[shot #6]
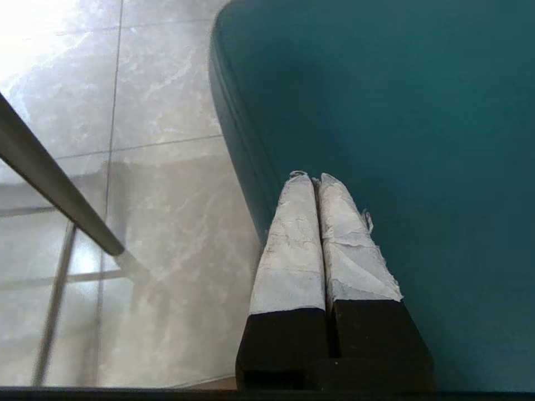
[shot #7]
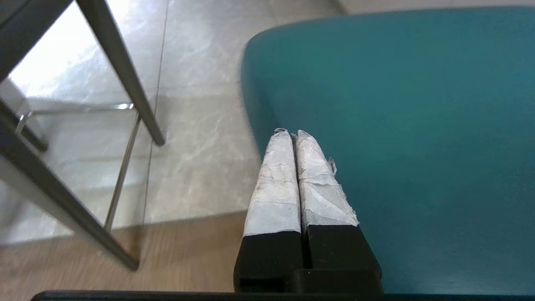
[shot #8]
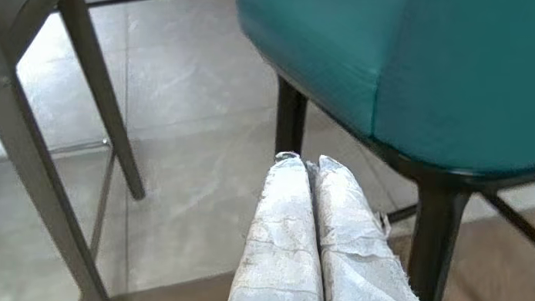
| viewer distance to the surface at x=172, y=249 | 1061 millimetres |
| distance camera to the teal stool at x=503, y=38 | 294 millimetres |
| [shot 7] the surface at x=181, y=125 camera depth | 1008 millimetres |
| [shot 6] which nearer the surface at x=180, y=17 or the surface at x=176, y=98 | The surface at x=176, y=98 |
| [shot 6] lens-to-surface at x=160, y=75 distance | 1153 millimetres |
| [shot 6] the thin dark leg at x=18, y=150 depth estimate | 482 millimetres |
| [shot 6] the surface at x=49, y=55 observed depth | 1219 millimetres |
